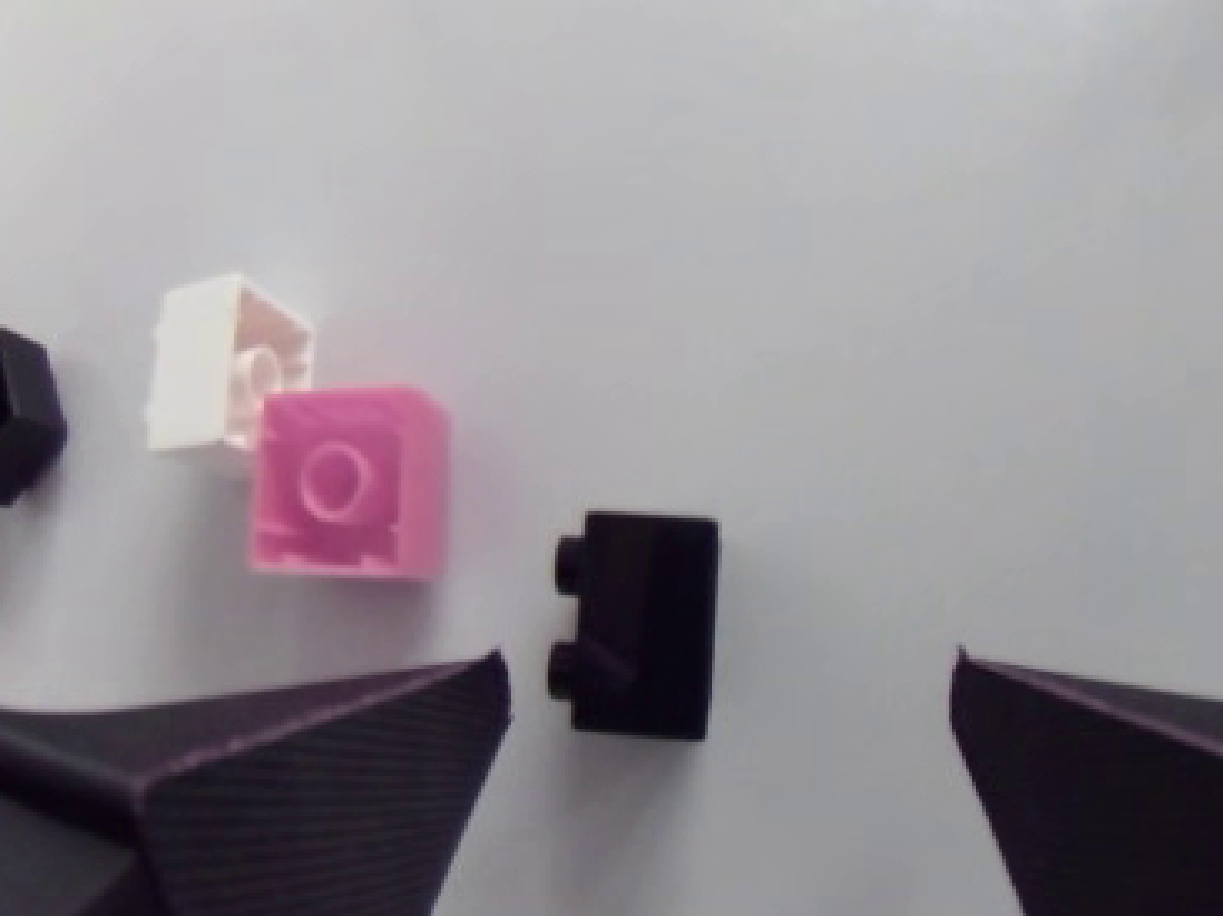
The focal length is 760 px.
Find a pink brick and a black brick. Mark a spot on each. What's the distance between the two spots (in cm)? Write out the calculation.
Pink brick: at (349, 476), depth ≈ 11.9 cm
Black brick: at (633, 623), depth ≈ 10.4 cm
Difference across the image ≈ 5.6 cm
Depth difference = 11.9 − 10.4 = 1.5 cm
Straight-line distance = √(difference across the image² + depth difference²) = √(5.6² + 1.5²) = 5.8 cm
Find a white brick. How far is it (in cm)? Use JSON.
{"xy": [228, 362], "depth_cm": 11.0}
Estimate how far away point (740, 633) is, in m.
0.13
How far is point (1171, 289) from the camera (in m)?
0.15
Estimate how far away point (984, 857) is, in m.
0.13
